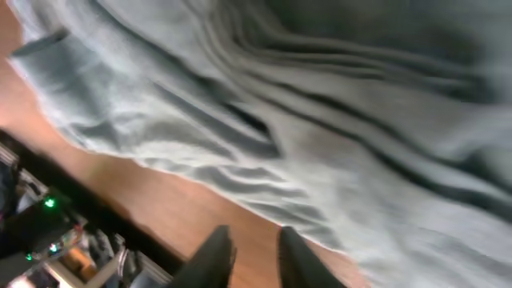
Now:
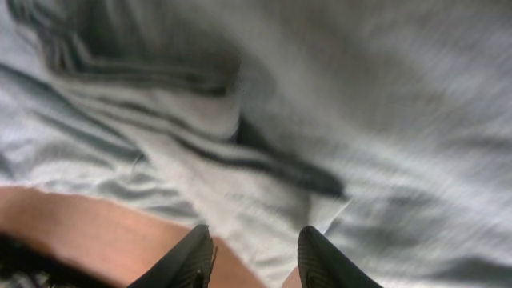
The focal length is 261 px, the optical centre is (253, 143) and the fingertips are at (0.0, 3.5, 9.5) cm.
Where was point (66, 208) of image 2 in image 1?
[154, 182]
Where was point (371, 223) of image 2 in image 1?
out of view
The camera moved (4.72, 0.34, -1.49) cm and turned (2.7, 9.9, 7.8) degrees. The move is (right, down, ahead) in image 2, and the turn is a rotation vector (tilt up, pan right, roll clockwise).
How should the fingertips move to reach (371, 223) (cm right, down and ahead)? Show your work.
In image 1: out of view, so can't triangulate
Estimated depth ≈ 13.3 cm
Right of the camera ≈ 6.1 cm
Down from the camera ≈ 4.2 cm
From the fingertips = (right, down, depth) - fingertips = (6.1, 4.2, 13.3) - (0.0, 3.5, 9.5) = (6.1, 0.7, 3.8) cm
If I closed now, would that point be between the fingertips? no
